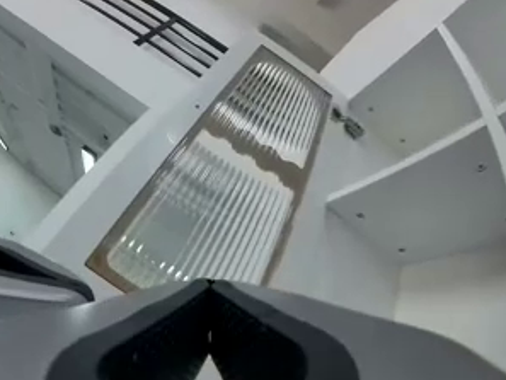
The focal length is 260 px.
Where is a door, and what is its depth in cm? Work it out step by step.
Pixel: (215, 183)
Edges: (172, 151), (289, 234)
Span in the image = sqrt((289 - 172)^2 + (234 - 151)^2) = 143 px
Physical span ≈ 21.0 cm
Depth = focal length * physical span / span in the image = 260 * 21.0 / 143 = 38.2 cm
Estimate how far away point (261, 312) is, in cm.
7.6
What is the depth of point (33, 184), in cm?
499.0
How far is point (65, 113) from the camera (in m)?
2.96
